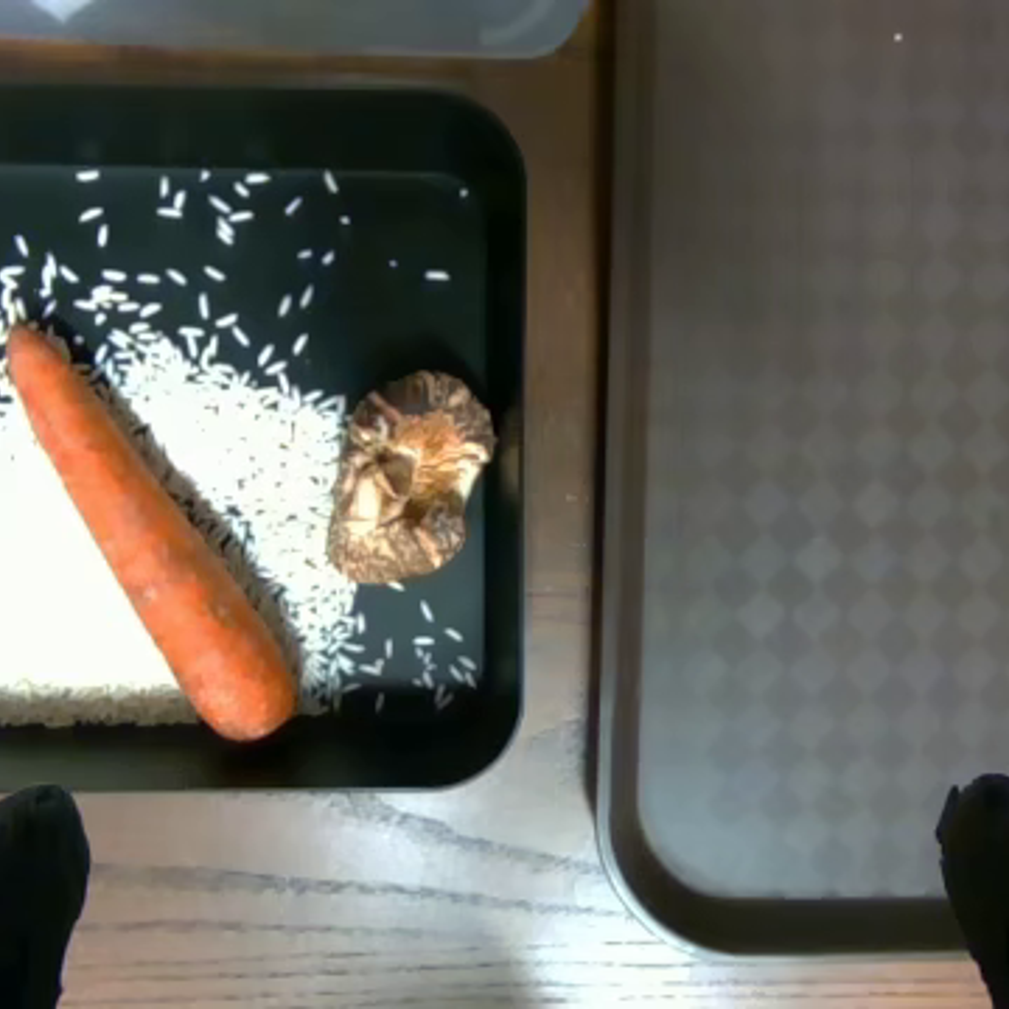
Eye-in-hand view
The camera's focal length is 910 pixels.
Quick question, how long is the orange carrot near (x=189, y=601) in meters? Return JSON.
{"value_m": 0.138}
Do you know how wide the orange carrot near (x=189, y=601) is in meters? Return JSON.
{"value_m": 0.024}
